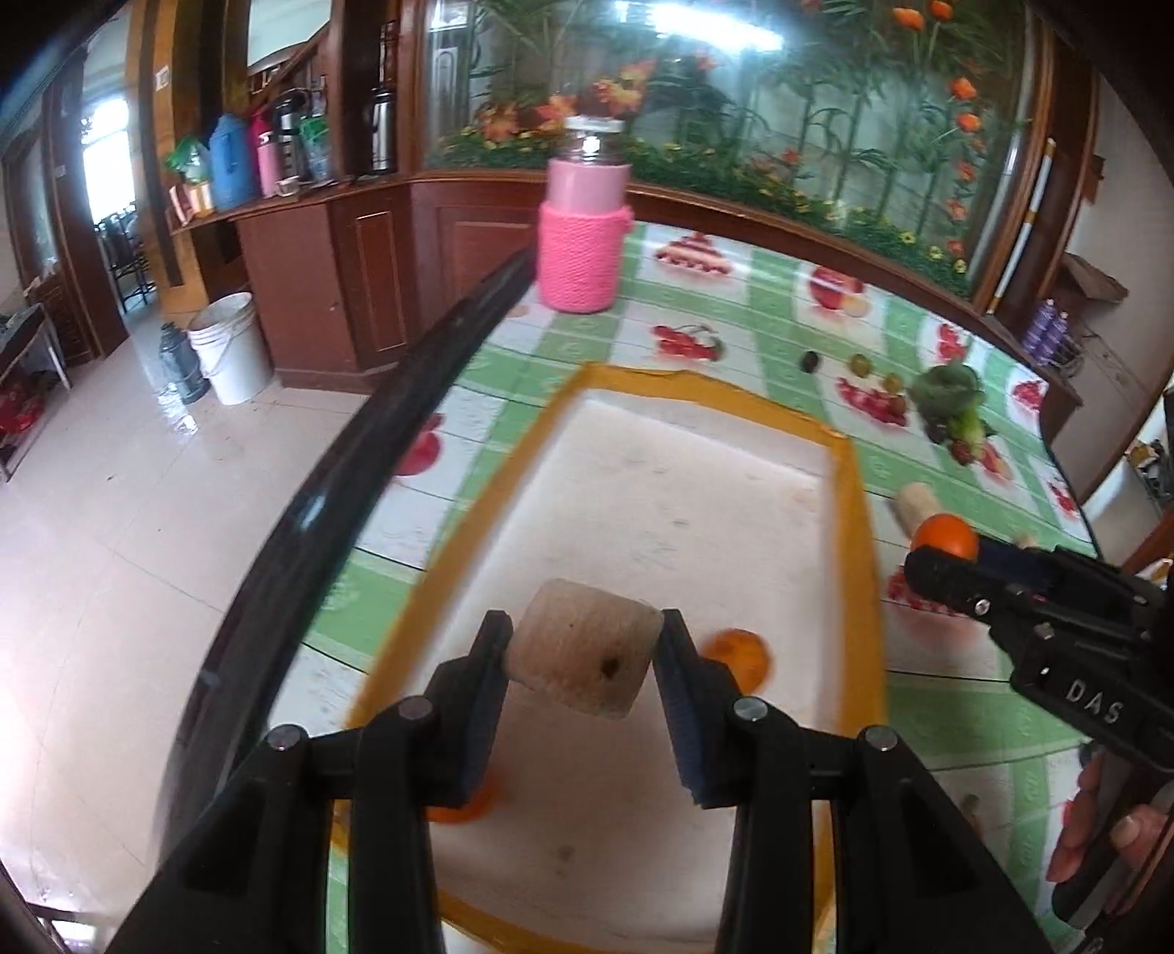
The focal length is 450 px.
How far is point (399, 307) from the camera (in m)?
1.276
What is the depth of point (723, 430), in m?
0.284
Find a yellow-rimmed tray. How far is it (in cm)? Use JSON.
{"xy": [703, 498], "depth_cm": 26.1}
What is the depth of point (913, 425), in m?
0.356
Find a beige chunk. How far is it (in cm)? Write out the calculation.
Pixel: (580, 647)
Edges: (517, 625), (647, 669)
Apparent span = √((647 - 517)² + (669 - 625)²) = 137 px
True span ≈ 3.1 cm
Distance = focal length × true span / apparent span = 450 × 3.1 / 137 = 10.2 cm
